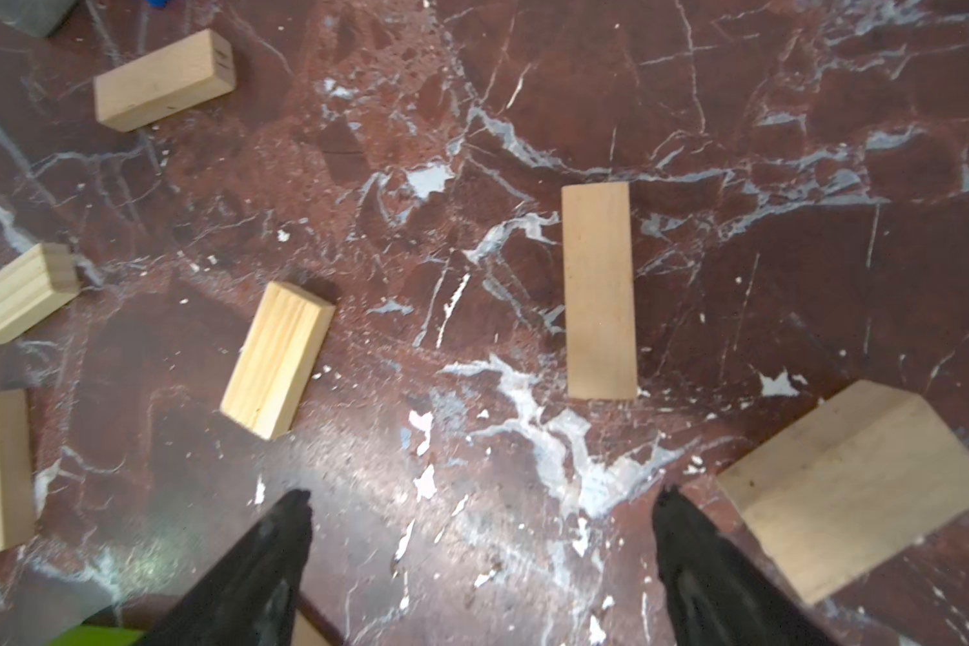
required lateral move for the slanted block located at [35, 283]	left
gripper-frame up/down to the broad-faced pale wood block located at [598, 272] (cm; count up as positive)	+1
side shift to align with the broad-faced pale wood block located at [598, 272] (cm; positive means right)	+5
